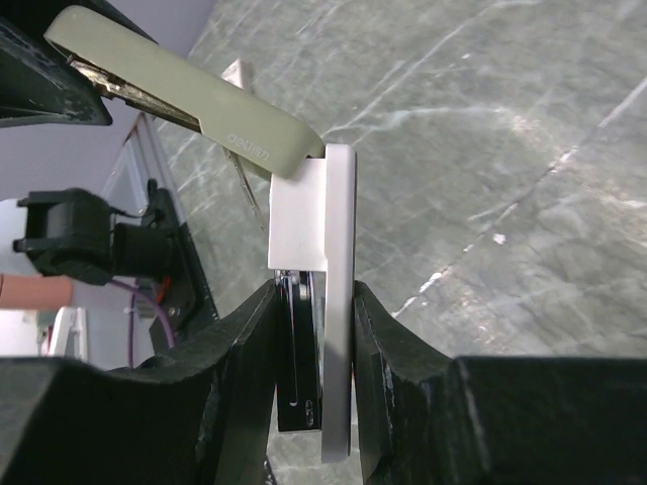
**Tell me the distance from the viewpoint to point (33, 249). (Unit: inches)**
14.2 inches from the camera.

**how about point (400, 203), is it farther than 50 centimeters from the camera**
no

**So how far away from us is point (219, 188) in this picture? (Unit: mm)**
Point (219, 188) sits about 450 millimeters away.

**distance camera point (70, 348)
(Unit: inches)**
24.6 inches from the camera.

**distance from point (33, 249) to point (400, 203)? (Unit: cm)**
Just about 33.4 centimeters.

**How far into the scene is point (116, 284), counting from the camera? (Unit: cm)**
Close to 44.9 centimeters.

